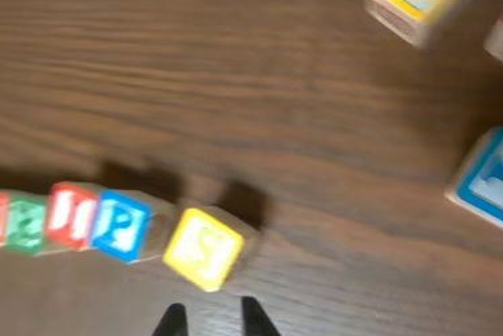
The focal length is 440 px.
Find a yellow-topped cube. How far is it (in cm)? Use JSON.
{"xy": [206, 245], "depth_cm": 20.1}
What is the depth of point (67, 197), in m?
0.234
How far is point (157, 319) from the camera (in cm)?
24.3
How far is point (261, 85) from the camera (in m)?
0.226
